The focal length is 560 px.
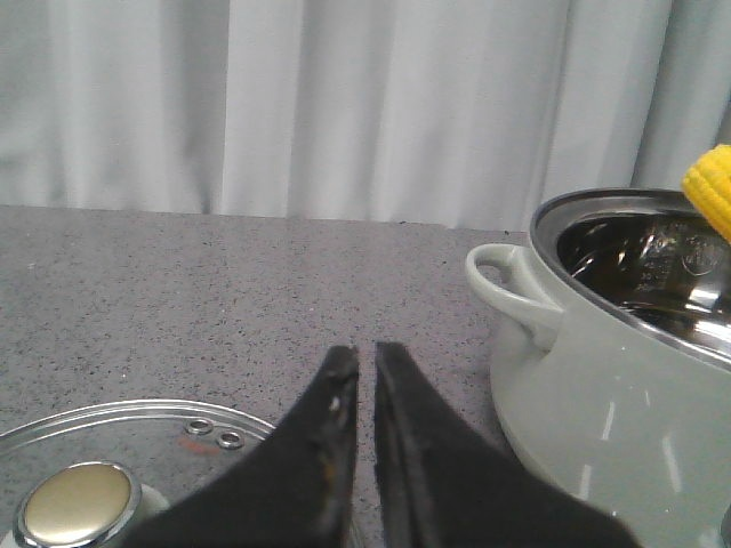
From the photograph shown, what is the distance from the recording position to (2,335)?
1.393ft

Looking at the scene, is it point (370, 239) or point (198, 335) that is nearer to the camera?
point (198, 335)

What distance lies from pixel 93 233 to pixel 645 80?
2.028ft

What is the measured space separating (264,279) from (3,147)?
13.48 inches

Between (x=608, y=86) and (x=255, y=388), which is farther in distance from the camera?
(x=608, y=86)

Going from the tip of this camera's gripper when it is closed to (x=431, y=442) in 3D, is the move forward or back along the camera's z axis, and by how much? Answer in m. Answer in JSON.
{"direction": "back", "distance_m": 0.042}

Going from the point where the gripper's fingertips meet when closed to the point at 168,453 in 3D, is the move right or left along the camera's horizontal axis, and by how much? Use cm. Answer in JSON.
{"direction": "left", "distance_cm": 11.6}

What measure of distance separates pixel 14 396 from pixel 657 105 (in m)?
0.70

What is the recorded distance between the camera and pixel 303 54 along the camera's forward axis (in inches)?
23.18

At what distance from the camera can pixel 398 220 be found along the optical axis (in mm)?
689

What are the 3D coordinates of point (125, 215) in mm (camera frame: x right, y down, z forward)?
(-273, -41, 642)

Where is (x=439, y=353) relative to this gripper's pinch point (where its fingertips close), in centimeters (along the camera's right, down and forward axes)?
(5.8, 4.8, 33.2)

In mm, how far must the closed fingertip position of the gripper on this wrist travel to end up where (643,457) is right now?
187

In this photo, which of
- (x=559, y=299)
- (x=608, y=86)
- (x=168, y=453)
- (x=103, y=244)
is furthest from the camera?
(x=608, y=86)

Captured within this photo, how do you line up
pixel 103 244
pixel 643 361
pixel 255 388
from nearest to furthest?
pixel 643 361 < pixel 255 388 < pixel 103 244

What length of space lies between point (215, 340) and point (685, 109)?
580 mm

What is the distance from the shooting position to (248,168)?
0.65 metres

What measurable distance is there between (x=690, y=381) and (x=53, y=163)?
0.65m

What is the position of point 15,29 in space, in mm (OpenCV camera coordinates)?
(-357, -226, 578)

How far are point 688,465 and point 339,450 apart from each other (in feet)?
0.73

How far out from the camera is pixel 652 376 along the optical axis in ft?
0.78

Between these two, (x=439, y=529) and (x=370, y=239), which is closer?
(x=439, y=529)

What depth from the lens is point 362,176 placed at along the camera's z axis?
0.67 m

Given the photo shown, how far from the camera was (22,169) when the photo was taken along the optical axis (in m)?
0.64

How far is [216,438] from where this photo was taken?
1.137 ft

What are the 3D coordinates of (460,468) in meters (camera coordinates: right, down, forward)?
(0.011, 0.026, 0.067)

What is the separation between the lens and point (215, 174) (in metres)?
0.66
